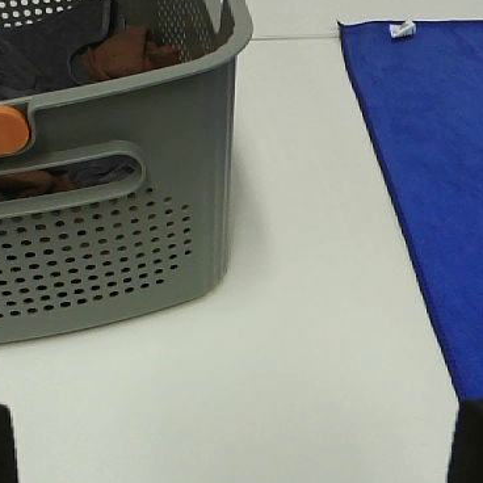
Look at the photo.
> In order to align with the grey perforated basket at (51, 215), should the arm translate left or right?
left
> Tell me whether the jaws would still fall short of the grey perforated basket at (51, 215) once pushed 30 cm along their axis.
no
